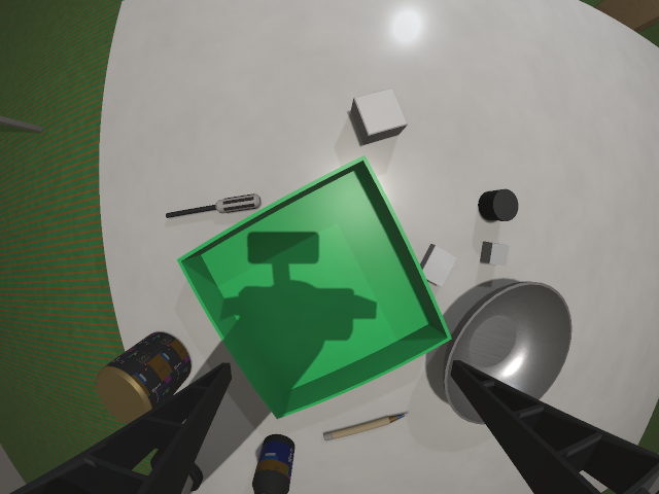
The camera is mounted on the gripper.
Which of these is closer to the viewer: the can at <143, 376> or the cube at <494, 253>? the can
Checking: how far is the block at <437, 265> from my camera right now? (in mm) around 299mm
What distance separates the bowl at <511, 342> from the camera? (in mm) around 322mm
